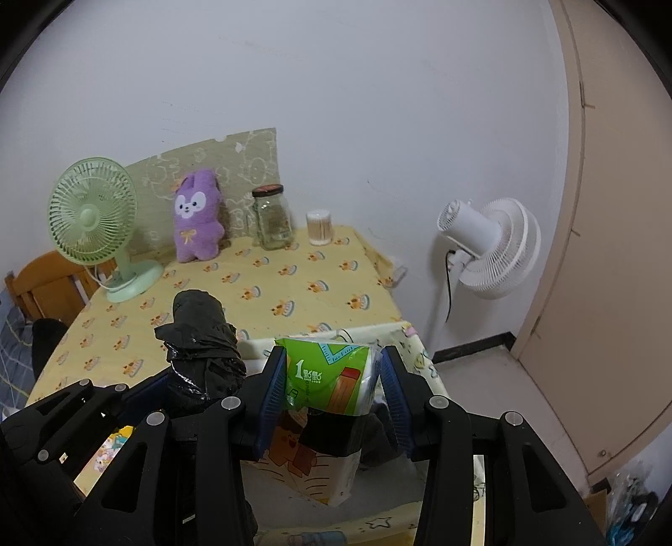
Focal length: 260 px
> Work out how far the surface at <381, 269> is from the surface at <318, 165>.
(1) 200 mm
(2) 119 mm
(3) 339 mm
3
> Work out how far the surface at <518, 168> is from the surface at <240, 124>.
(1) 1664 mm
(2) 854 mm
2
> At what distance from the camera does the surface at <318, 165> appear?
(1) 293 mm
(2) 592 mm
2
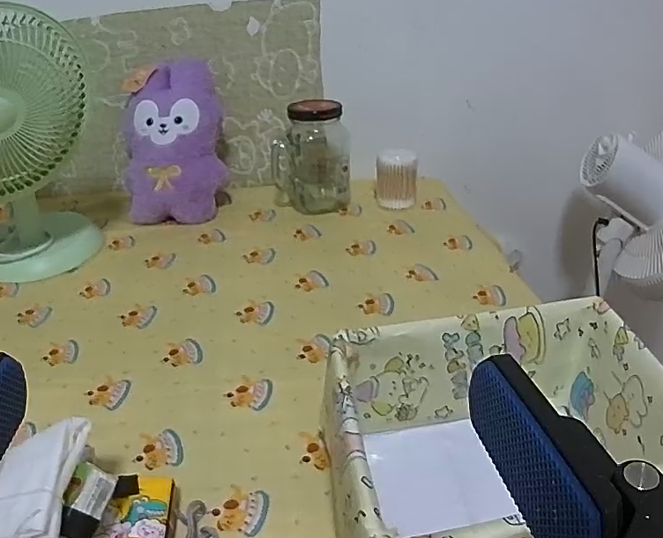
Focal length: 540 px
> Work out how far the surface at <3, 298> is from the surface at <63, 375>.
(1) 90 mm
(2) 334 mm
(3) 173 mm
3
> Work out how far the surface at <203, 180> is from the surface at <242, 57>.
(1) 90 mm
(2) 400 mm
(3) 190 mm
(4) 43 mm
3
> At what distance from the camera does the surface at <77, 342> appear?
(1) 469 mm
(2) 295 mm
1
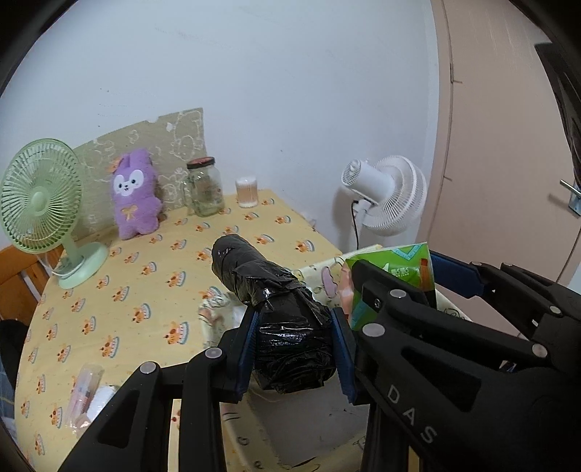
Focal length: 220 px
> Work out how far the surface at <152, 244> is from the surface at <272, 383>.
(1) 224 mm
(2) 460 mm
2
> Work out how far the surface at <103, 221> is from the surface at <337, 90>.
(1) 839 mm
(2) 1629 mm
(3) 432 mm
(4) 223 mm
1
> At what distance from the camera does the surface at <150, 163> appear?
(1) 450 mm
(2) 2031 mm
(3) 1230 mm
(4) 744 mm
1
